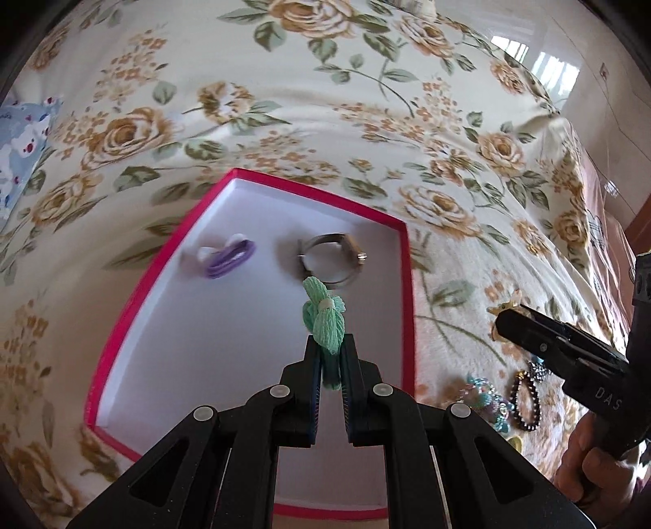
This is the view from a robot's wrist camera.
**Question:** How far is the pink-rimmed box near (408, 285) from me, looking through this camera?
**Answer:** The pink-rimmed box near (408, 285) sits 22.8 cm from the camera.

**Question:** In terms of distance from the camera, does point (320, 71) exceed the wristwatch near (332, 260)? Reply YES or NO.
**Answer:** YES.

**Question:** How far is point (330, 335) from where the picture was taken?
**Answer:** The distance between the lens and point (330, 335) is 10.7 cm.

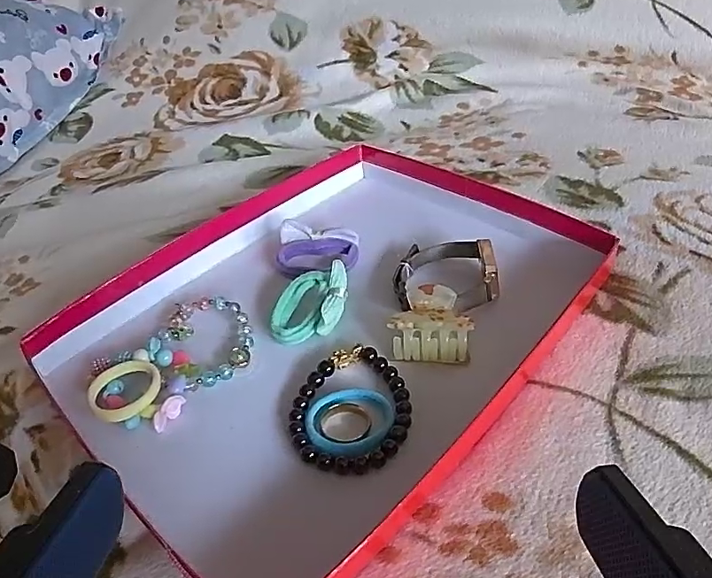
**Question:** How far is point (338, 218) from me, looking through this camera?
**Answer:** Point (338, 218) sits 38.3 cm from the camera.

**Question:** In terms of distance from the camera, does point (357, 552) exceed point (209, 286)? Reply YES or NO.
**Answer:** NO.

**Question:** How far is point (105, 183) from where the picture was taken?
**Answer:** The distance between the lens and point (105, 183) is 51.9 cm.

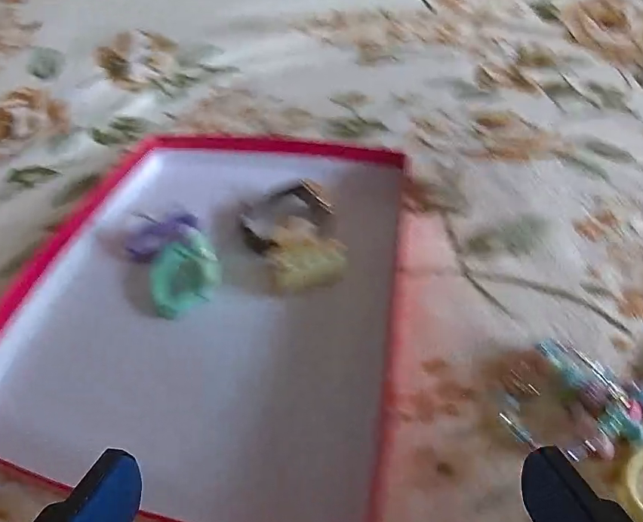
**Question:** How far is the red box near (385, 330) from me, looking through this camera?
**Answer:** The red box near (385, 330) sits 22.7 cm from the camera.

**Question:** In terms of distance from the camera, does point (372, 394) exceed point (635, 50)? Reply YES or NO.
**Answer:** NO.

**Question:** How far is point (616, 50) from where the picture was taken?
**Answer:** The distance between the lens and point (616, 50) is 58.0 cm.

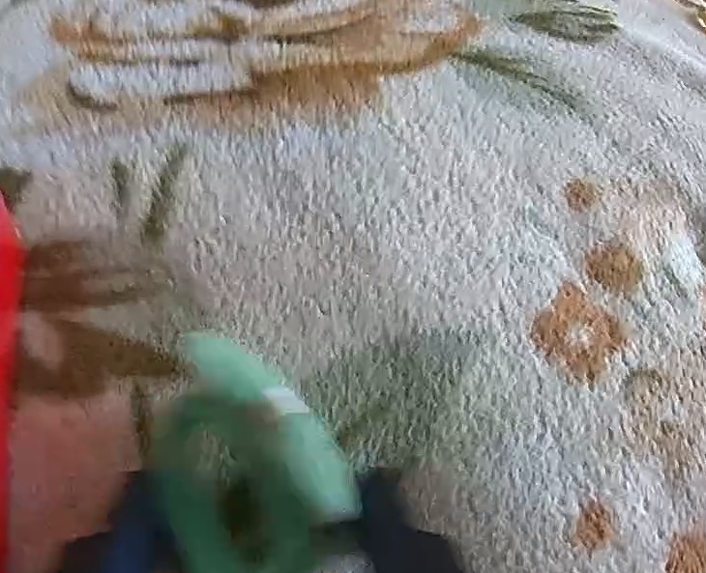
**Question:** How far is point (485, 446) from me, looking through this camera?
**Answer:** Point (485, 446) sits 12.4 cm from the camera.

**Question:** In terms of distance from the camera, does point (124, 332) exceed point (261, 468)? Reply YES or NO.
**Answer:** YES.

**Question:** How far is point (700, 340) from where the picture was taken?
**Answer:** The distance between the lens and point (700, 340) is 14.6 cm.

